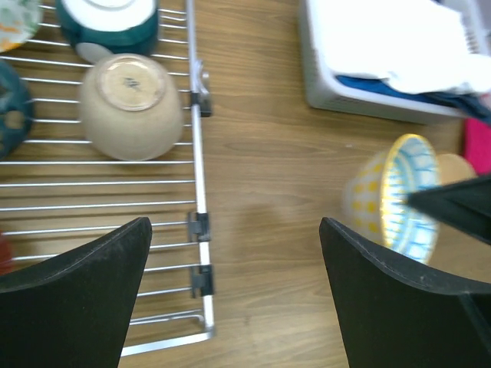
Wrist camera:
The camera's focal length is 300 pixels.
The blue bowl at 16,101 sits 26.9 cm from the gripper's fingertips.
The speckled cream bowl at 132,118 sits 19.2 cm from the gripper's fingertips.
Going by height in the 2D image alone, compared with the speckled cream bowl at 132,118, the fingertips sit lower.
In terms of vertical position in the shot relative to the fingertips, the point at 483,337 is further down.
